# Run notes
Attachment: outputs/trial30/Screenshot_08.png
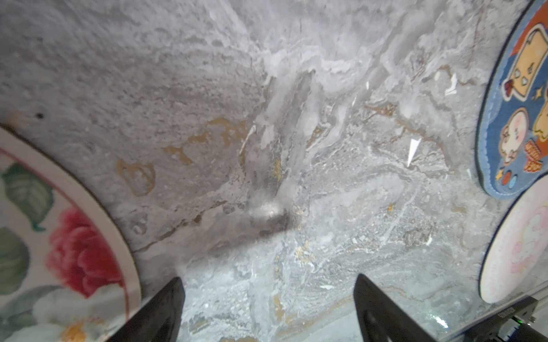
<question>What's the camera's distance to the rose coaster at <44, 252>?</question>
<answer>Roughly 76 mm.</answer>
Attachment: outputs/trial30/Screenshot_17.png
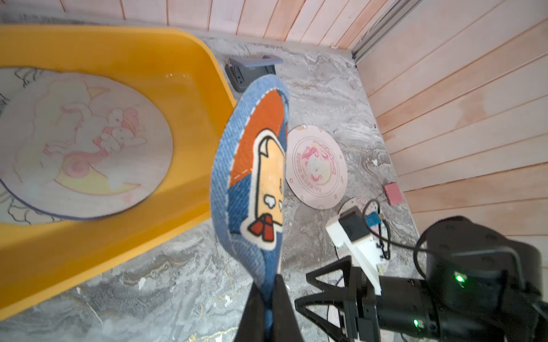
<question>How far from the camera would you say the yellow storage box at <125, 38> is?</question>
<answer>Roughly 245 mm.</answer>
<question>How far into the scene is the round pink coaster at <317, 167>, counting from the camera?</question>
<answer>Roughly 409 mm.</answer>
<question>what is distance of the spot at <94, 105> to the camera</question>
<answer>Roughly 248 mm.</answer>
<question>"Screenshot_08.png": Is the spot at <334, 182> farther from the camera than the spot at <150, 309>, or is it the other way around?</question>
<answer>The spot at <334, 182>.</answer>
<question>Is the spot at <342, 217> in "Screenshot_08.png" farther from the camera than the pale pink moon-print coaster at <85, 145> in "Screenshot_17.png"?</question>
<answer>No.</answer>
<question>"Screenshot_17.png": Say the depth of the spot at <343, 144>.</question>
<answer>Roughly 464 mm.</answer>
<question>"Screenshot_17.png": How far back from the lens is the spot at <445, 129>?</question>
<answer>Roughly 482 mm.</answer>
